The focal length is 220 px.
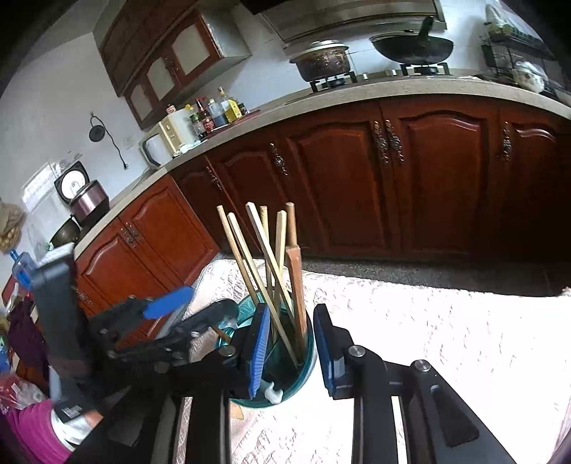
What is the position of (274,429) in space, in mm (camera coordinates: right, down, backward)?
(-20, 243, -226)

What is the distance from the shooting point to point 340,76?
2.269 feet

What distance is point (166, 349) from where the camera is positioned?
0.401ft

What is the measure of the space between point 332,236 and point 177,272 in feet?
3.197

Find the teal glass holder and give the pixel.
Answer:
(307, 361)

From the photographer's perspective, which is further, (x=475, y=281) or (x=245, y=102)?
(x=245, y=102)

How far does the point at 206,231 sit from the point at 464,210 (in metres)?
1.476

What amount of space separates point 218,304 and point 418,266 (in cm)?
99.1

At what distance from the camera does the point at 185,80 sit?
0.915 m

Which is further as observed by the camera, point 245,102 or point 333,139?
point 245,102

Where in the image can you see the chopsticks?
(272, 257)

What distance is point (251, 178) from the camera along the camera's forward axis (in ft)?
3.125

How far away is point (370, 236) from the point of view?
35.79 inches

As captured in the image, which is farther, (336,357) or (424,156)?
(424,156)

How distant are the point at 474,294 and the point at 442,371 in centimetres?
10.4

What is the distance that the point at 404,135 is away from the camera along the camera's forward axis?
545mm

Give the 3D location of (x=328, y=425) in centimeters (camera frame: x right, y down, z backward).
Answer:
(5.1, 22.0, -21.1)

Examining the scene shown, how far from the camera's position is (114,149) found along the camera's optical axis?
117.4 centimetres

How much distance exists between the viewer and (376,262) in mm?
1038
